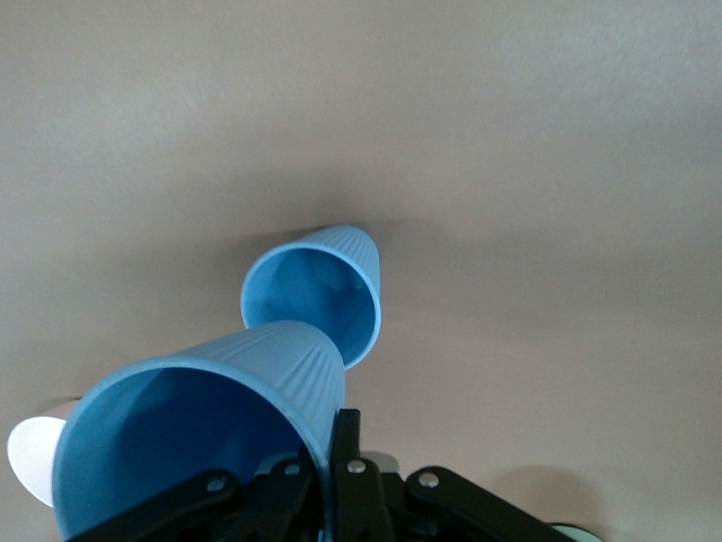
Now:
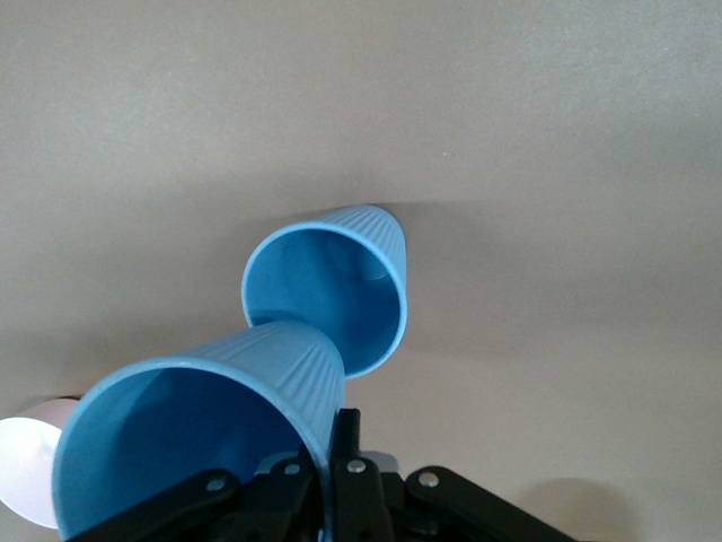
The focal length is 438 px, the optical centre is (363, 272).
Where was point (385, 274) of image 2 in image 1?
[361, 284]
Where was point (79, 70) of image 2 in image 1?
[89, 111]
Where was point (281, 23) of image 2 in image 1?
[263, 68]
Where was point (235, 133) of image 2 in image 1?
[226, 163]
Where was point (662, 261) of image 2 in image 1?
[607, 269]
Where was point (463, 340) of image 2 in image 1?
[434, 342]
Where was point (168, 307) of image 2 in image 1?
[172, 317]
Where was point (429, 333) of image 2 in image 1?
[404, 336]
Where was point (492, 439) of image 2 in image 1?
[465, 431]
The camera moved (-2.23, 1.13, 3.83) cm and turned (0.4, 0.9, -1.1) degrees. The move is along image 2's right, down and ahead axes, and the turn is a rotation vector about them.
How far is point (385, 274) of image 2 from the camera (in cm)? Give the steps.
Match in image 1: (361, 284)
Lens distortion: small
Without the rotation = (361, 284) rotated by (-0.4, -0.9, 1.1) degrees = (354, 287)
Shift in x = 354 - 385 = -31 px
Pixels from centre = 354 - 363 = -9 px
Depth = (focal length * move right - pixels from centre * move ahead) / shift = (438 * (-2.23) - (-9) * 3.83) / (-31) = (-976.74 - (-34.47)) / (-31) = -942.27 / (-31) = 30.4 cm
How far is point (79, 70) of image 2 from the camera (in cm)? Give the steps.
Match in image 1: (89, 111)
Lens distortion: small
Without the rotation = (89, 111) rotated by (-0.4, -0.9, 1.1) degrees = (83, 108)
Shift in y = 108 - 70 = 38 px
Pixels from centre = 108 - 272 = -164 px
Depth = (focal length * move down - pixels from centre * move ahead) / shift = (438 * 1.13 - (-164) * 3.83) / 38 = (494.94 - (-628.12)) / 38 = 1123.06 / 38 = 29.6 cm
